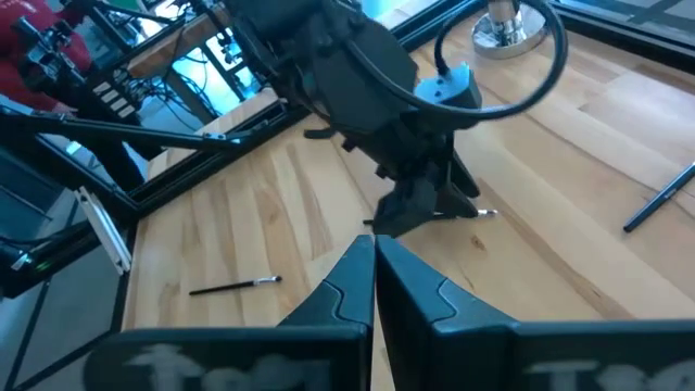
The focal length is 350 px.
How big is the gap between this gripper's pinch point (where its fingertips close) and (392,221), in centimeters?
16.8

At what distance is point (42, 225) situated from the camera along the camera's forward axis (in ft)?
9.20

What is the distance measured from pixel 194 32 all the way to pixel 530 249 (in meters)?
1.48

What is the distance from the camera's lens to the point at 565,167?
0.35 metres

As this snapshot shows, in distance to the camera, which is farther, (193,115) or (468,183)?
(193,115)

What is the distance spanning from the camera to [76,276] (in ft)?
7.19

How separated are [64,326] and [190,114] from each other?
1.39 meters

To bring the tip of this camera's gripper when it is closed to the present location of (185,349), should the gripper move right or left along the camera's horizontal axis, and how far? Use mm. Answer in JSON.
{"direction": "left", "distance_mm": 26}

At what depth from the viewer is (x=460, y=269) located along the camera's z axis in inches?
13.02

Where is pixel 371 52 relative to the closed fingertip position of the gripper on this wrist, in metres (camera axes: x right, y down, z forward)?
(0.006, -0.105, 0.108)

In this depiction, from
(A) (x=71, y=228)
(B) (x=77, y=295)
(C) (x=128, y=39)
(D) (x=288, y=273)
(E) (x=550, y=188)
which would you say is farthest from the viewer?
(B) (x=77, y=295)

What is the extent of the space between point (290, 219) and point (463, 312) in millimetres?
418

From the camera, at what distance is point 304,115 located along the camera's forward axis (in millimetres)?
612

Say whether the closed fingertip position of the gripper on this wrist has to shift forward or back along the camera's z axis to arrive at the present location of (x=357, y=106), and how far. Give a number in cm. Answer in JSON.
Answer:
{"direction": "forward", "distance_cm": 11.2}

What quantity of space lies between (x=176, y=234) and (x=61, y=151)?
0.20m

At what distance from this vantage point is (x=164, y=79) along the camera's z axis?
1513 millimetres

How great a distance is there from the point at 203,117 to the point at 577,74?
1565 mm

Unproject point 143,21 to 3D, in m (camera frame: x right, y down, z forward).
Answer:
(-0.903, -0.773, 1.573)

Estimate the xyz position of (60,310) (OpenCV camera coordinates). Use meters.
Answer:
(-1.659, 0.681, 2.039)

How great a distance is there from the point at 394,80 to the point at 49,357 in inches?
94.86

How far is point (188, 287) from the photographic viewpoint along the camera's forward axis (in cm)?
47.2

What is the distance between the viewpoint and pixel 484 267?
32.2 cm

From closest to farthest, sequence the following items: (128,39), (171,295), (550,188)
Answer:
(550,188)
(171,295)
(128,39)

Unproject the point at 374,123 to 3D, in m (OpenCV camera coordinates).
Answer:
(0.018, -0.044, 0.224)

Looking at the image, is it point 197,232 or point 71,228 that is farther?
point 71,228

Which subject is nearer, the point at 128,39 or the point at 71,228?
the point at 71,228

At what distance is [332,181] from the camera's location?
481 millimetres
